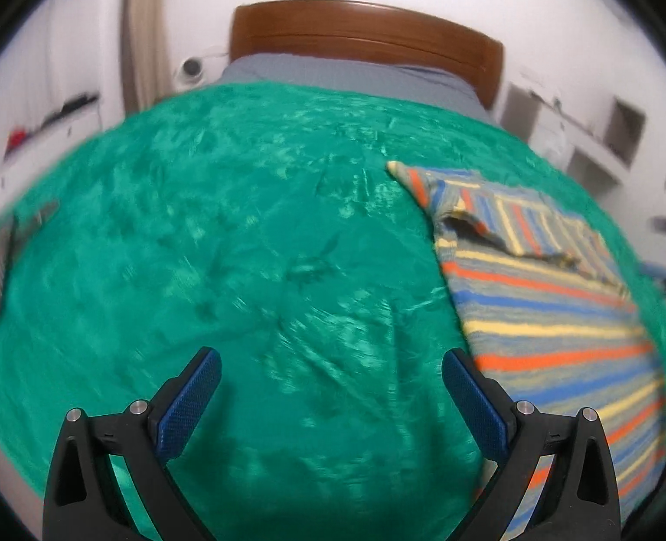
Is pixel [240, 298] or pixel [210, 190] the nearer one?
Answer:
Pixel [240, 298].
Please tell me whether pixel [504, 409] or pixel [137, 188] is farther from the camera.
Answer:
Pixel [137, 188].
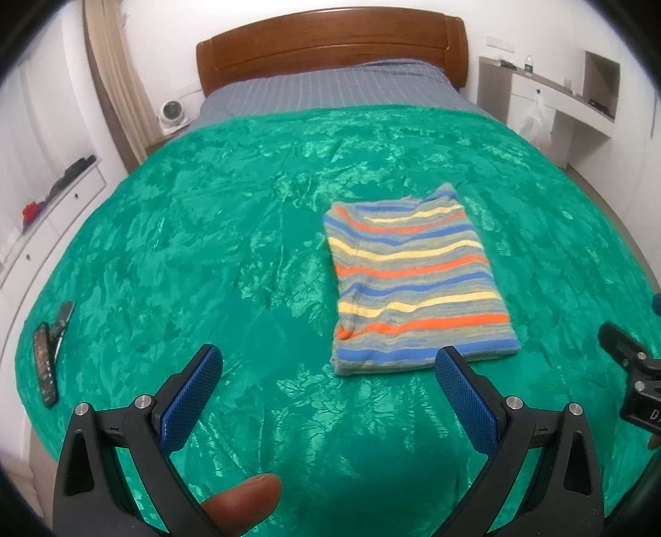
Is pixel [512, 253] or pixel [514, 121] the nearer one?
Answer:
Pixel [512, 253].
Please tell me whether pixel [176, 239] or pixel [124, 309] is farther from the camera.
Answer:
Pixel [176, 239].
